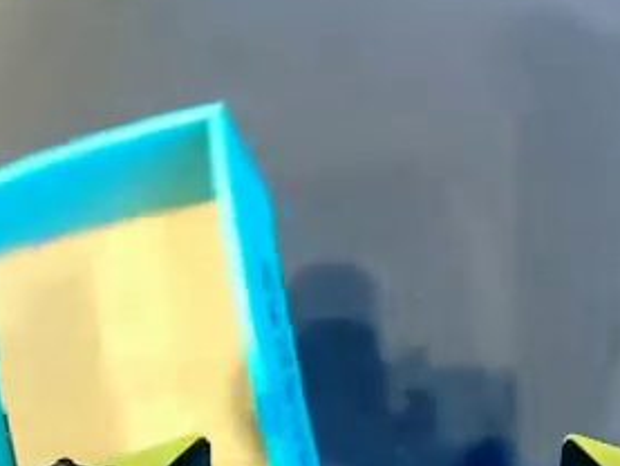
Operator: is the surface at (242, 247) closer than 13 cm to the camera
Robot: no
Operator: The surface at (553, 379) — depth? No need to be exact. Tell me briefly.
Robot: 34 cm from the camera.
Operator: How much distance lies between the surface at (242, 247) and the surface at (406, 202), point to point? No need to be exact. Tell me briefly.
Robot: I'd say 18 cm.
Operator: Is the surface at (30, 435) less than 57 cm away from where the picture was taken?
Robot: yes
Operator: Quick one: depth of the surface at (475, 294)? No need to be exact. Tell me briefly.
Robot: 36 cm from the camera.
Operator: Compute the depth of the surface at (406, 202) in camera coordinates. No need to be exact. Tell me briefly.
Robot: The surface at (406, 202) sits about 38 cm away.
Operator: does the surface at (484, 200) sit further than 20 cm away from the lens
Robot: yes
